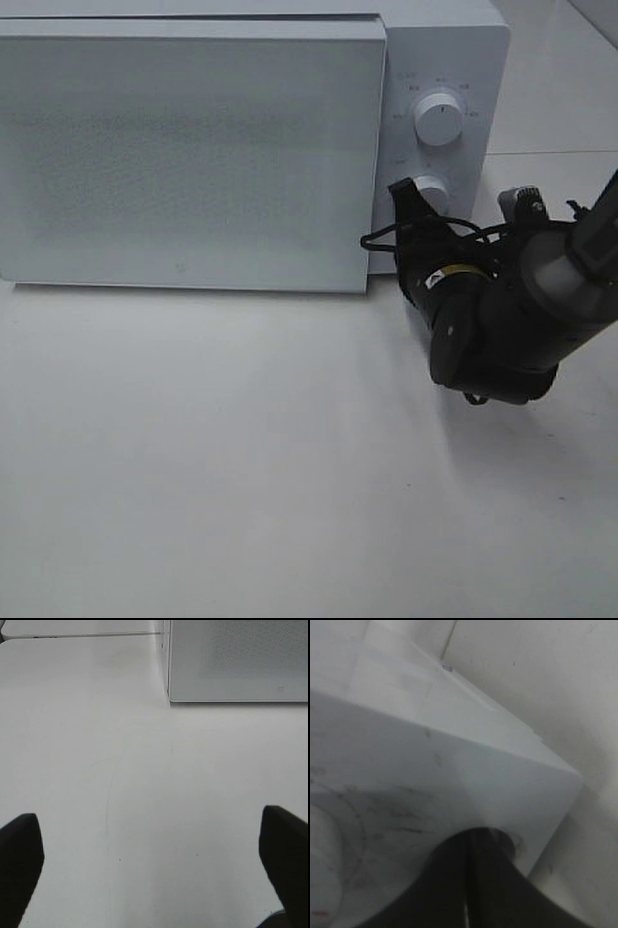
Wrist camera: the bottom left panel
Camera distance of the microwave seen at (x=262, y=658)? 45.6 cm
Estimate the distance between the camera and the surface at (x=85, y=789). 43.5 cm
camera to the surface at (x=253, y=727) distance pls 50.0 cm
